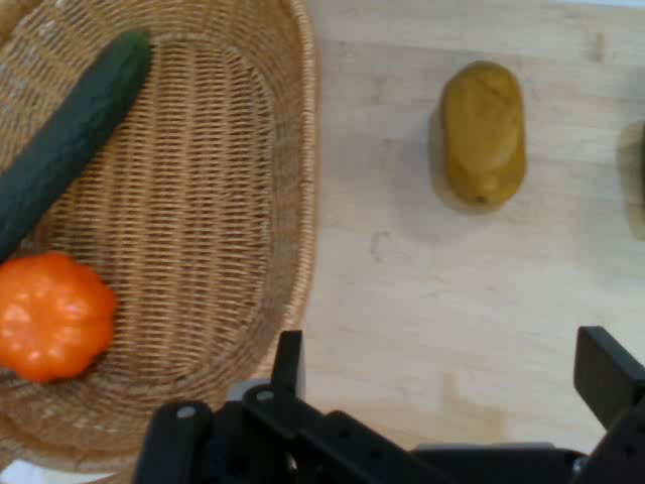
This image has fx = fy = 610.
| the cucumber at column 70, row 136 depth value | 41.3 cm |
| the brownish-yellow vegetable at column 483, row 132 grasp width | 4.8 cm |
| Euclidean distance the cucumber at column 70, row 136 to the brownish-yellow vegetable at column 483, row 132 | 27.0 cm |
| longest extent of the brownish-yellow vegetable at column 483, row 132 | 9.1 cm |
| the orange pumpkin at column 53, row 315 camera range | 37.6 cm |
